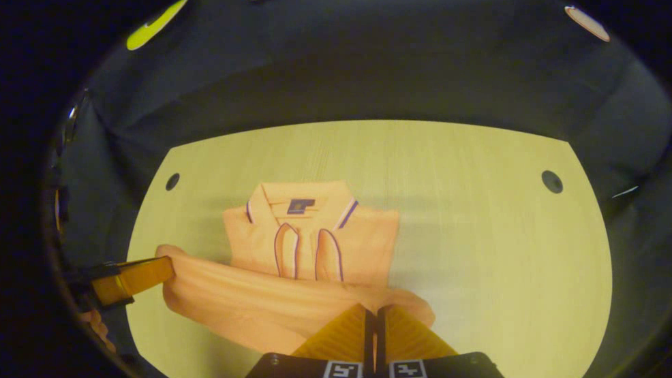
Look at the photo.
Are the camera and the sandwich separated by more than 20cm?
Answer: sandwich not found
What's the range from the camera to pixel [304, 199]? Measure in cm. Digits only.
Answer: 36.8
Where in the image do you see the collar, and how far from the camera (in cm)?
Answer: [300, 199], 36.9cm
